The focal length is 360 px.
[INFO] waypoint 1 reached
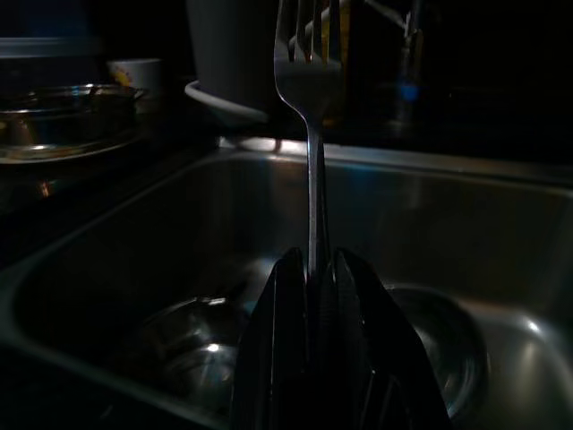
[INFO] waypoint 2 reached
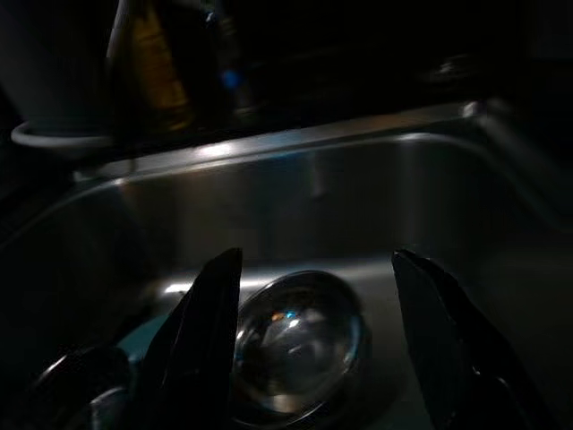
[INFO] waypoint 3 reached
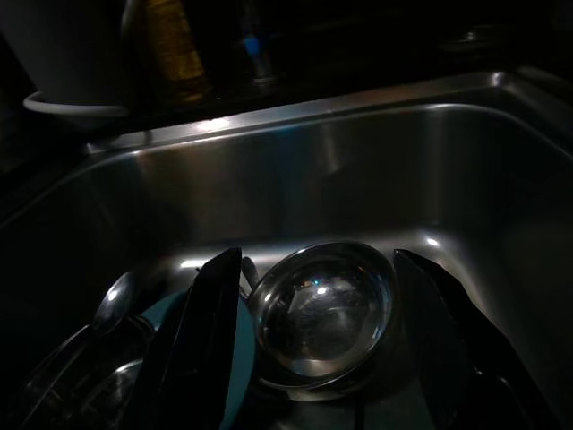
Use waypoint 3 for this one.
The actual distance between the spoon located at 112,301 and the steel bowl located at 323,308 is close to 212 mm.
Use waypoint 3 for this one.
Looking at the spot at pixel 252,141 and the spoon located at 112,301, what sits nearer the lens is the spoon located at 112,301.
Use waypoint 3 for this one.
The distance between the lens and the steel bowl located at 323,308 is 374 mm.
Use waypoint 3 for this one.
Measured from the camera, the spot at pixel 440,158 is 393 mm away.
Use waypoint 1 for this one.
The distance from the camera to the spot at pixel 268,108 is 522 mm.
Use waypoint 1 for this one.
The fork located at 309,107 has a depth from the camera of 134 mm.
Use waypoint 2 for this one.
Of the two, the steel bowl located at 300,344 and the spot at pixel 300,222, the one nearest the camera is the steel bowl located at 300,344.
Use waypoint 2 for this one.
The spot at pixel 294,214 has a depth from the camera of 447 mm.
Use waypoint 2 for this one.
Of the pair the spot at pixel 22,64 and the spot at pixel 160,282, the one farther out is the spot at pixel 160,282.
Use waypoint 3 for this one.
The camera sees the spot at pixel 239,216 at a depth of 475 mm.
